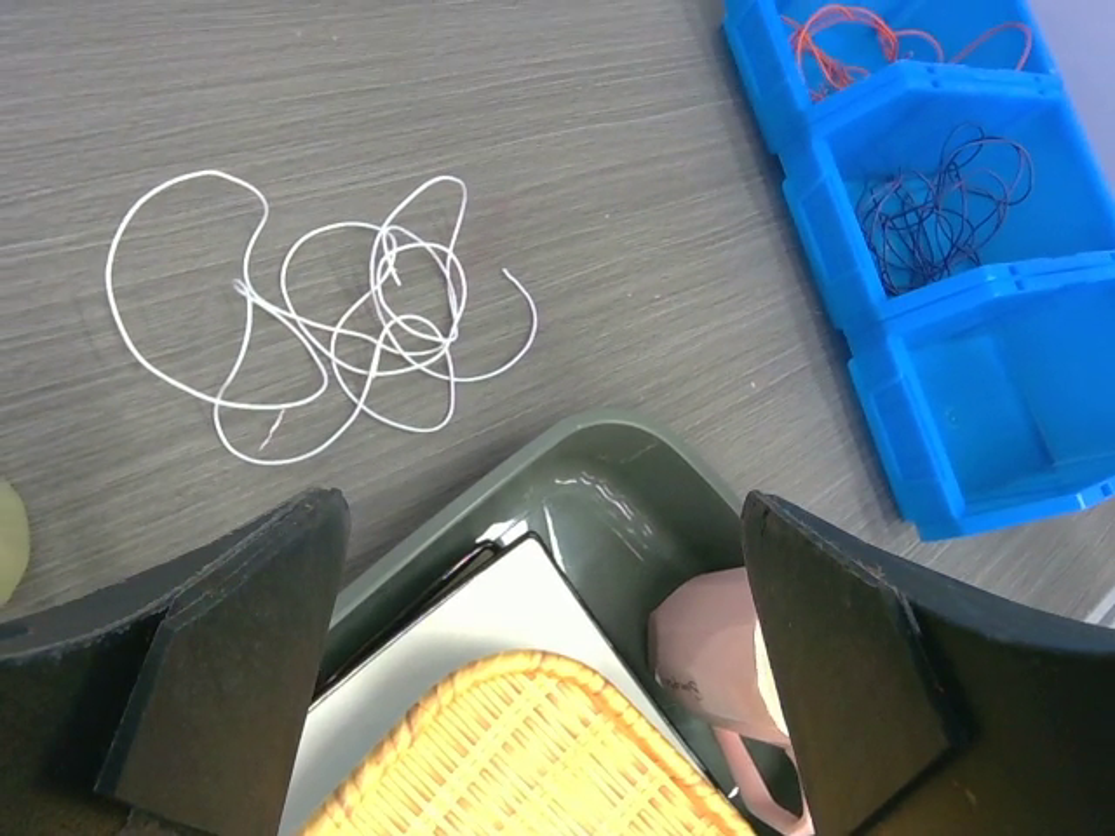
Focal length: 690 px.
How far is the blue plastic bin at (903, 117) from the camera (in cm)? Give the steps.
Physical size ≈ 16.0 cm
Edges: (911, 62), (973, 286)
Size in the image = √((973 - 911)² + (286 - 62)²) = 232 px
Distance from the camera = focal length · physical size / size in the image = 690 · 16.0 / 232 = 47.6 cm
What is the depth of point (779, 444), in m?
0.47
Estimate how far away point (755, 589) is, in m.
0.14
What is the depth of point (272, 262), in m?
0.36
